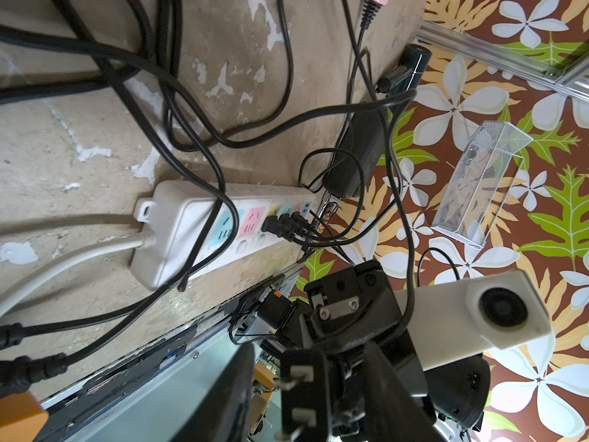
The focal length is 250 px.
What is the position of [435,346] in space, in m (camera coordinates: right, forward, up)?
(0.085, 0.144, -0.071)

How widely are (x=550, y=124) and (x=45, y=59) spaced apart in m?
0.952

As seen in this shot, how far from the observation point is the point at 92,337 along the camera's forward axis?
21.0 cm

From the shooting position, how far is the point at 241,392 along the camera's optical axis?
0.255 ft

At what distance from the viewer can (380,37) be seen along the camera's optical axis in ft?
1.391

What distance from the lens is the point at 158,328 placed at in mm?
281

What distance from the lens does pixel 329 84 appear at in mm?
340

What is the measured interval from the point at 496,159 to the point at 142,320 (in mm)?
847

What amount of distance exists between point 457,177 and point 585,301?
0.428 m

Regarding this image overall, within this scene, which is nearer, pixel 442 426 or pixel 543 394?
pixel 442 426

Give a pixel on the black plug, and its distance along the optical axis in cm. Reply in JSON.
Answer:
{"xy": [300, 390], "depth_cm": 9.1}

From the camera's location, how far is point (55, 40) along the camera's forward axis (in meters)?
0.099

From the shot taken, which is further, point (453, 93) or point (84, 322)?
point (453, 93)

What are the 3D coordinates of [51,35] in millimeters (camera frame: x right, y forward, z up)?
(-98, 106, 71)

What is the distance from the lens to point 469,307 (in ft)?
0.462

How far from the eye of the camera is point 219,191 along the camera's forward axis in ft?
0.622

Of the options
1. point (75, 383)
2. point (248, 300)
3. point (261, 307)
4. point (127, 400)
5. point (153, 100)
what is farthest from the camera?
point (261, 307)

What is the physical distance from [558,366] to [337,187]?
2.362 ft
